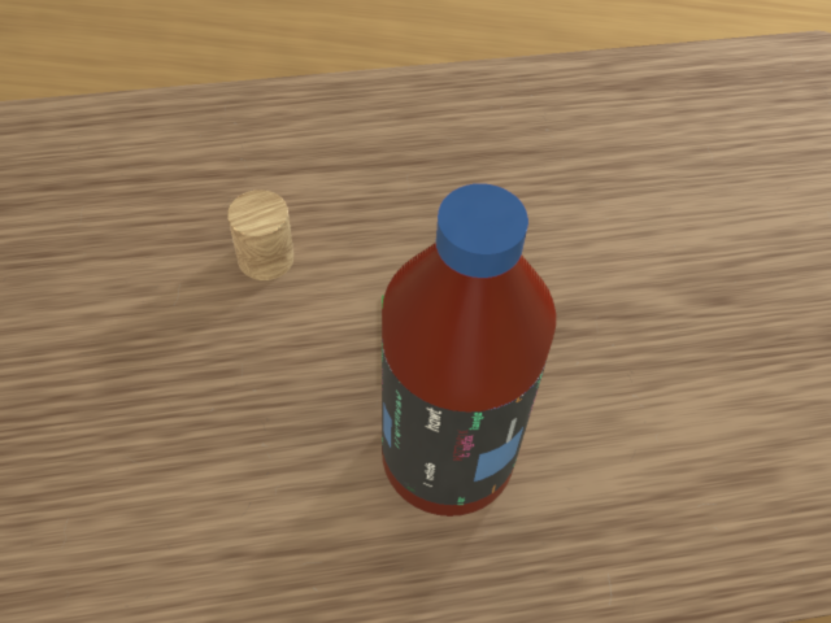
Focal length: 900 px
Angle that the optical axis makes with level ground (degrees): 57
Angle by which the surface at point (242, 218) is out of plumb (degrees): 90
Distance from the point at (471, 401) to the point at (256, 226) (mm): 193
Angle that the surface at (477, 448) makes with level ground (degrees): 90
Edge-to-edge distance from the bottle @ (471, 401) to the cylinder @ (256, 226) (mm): 108
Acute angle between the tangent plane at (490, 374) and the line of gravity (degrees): 29
